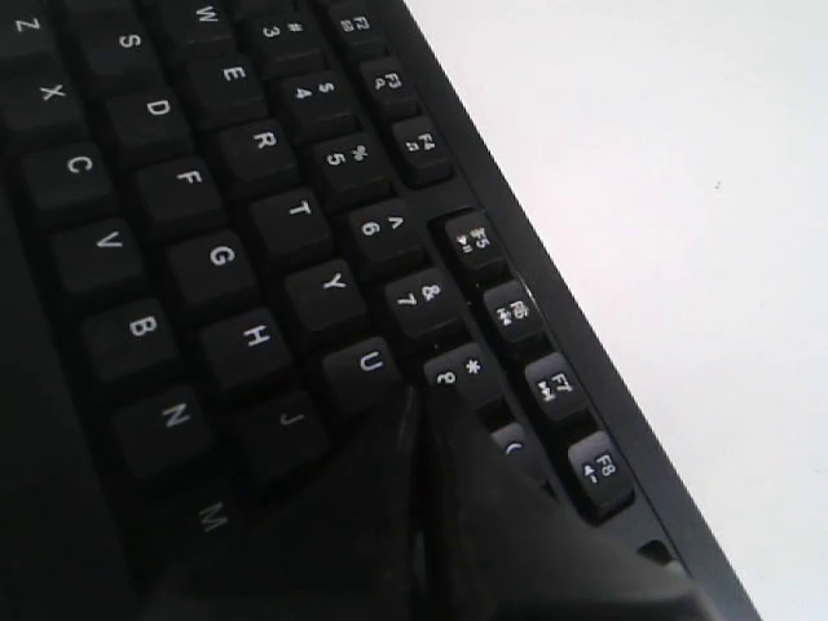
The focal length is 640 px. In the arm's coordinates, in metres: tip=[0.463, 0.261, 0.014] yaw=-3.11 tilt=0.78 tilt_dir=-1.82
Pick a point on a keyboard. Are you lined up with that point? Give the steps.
Keyboard: pixel (265, 227)
Where the gripper would land if lowered straight down: (410, 467)
Gap right in the picture ≈ -0.032 m
Gap up in the picture ≈ 0.049 m
Picture right, in the arm's axes = (cos(yaw), sin(yaw)) = (cos(-3.11), sin(-3.11)) = (-1.000, -0.032)
Picture up, in the arm's axes = (-sin(yaw), cos(yaw)) = (0.032, -1.000)
Move = gap right * picture right + gap up * picture up = -0.032 * (-1.000, -0.032) + 0.049 * (0.032, -1.000) = (0.034, -0.048) m
New position = tip + move = (0.463, 0.261) + (0.034, -0.048) = (0.497, 0.213) m
Distance to move = sqrt(0.034^2 + (-0.048)^2) = 0.059 m
Lined up (within 0.02 m)? 0.059 >= 0.02, so no
